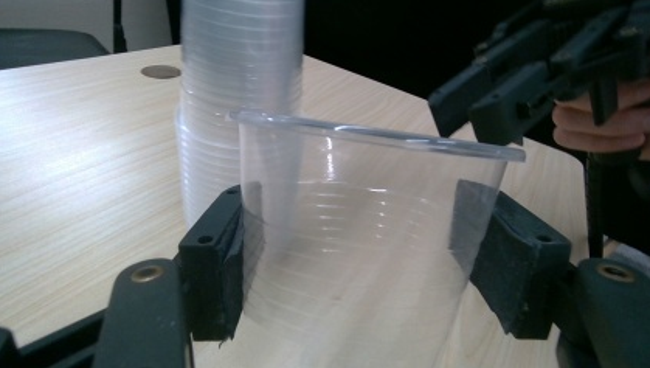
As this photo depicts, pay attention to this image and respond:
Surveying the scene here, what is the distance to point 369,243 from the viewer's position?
0.205 ft

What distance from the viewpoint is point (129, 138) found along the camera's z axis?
0.310m

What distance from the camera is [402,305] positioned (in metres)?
0.066

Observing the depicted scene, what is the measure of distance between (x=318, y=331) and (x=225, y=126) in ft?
0.393

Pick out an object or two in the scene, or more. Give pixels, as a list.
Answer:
- single clear cup [362,230]

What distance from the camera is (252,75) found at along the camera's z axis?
0.152 m

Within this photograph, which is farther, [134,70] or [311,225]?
[134,70]

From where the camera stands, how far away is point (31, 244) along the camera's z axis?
0.675 ft

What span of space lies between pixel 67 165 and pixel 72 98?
0.414 ft

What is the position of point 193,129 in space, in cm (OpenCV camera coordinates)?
(-6.5, -2.7, 16.6)

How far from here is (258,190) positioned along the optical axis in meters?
0.068

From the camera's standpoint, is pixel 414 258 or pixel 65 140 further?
pixel 65 140

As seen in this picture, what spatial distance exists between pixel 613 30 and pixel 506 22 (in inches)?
2.59

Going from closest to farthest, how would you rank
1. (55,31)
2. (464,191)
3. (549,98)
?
(464,191) → (549,98) → (55,31)

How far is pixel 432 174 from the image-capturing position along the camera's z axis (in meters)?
0.061

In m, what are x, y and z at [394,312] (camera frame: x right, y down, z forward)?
(0.014, 0.026, 0.067)

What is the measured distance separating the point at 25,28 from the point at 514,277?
1544 mm

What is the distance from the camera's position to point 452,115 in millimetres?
171
